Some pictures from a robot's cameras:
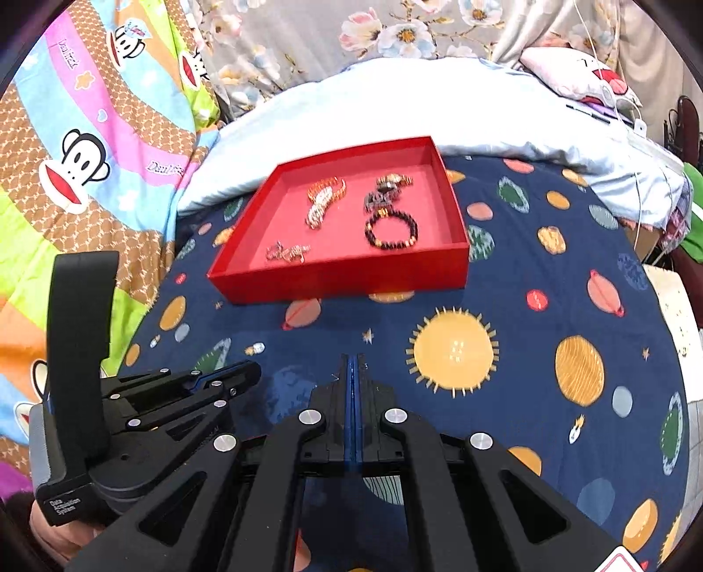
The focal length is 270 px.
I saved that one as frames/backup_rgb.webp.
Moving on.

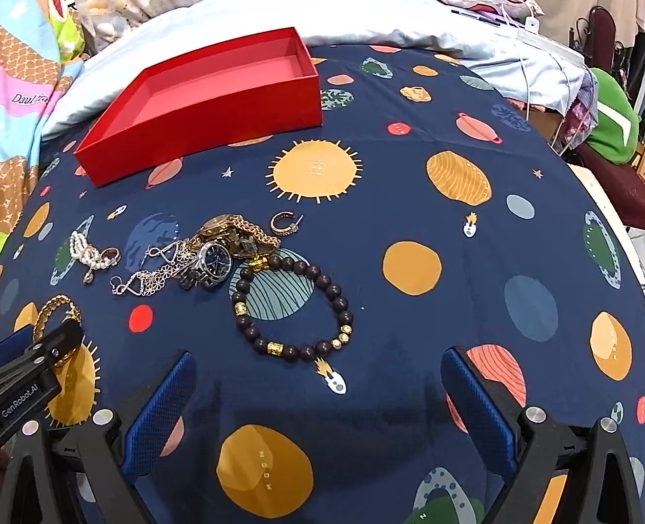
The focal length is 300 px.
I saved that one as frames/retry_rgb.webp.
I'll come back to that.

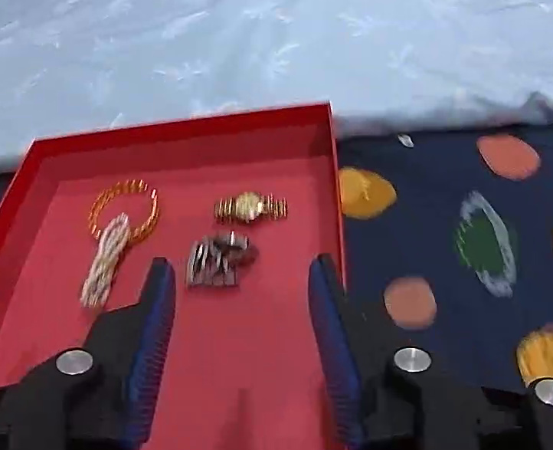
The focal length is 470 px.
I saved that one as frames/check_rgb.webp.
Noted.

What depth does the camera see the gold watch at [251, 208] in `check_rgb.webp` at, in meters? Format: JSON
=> {"result_m": 0.318}
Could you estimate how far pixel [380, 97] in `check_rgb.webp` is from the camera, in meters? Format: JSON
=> {"result_m": 0.335}
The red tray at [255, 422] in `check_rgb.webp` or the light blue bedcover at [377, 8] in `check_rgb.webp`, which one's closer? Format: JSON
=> {"result": "red tray"}
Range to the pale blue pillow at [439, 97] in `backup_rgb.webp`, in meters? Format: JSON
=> {"result_m": 0.501}
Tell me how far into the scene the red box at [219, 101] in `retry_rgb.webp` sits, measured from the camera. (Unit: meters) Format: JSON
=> {"result_m": 0.209}
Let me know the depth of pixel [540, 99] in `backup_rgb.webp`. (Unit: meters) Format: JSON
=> {"result_m": 0.453}
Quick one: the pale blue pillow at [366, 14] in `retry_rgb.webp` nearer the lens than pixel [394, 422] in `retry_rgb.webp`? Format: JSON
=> {"result": false}
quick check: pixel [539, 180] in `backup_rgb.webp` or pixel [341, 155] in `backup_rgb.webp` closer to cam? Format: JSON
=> {"result": "pixel [539, 180] in `backup_rgb.webp`"}
